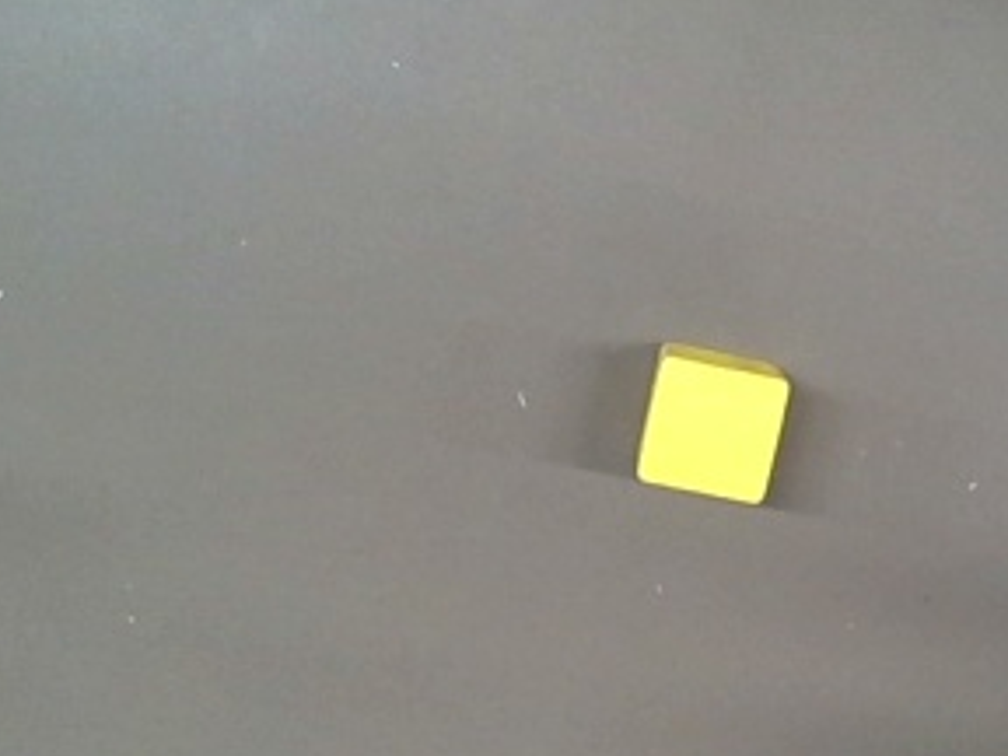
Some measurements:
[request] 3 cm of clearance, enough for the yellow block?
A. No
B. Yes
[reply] A
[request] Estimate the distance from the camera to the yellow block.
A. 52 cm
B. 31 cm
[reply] A
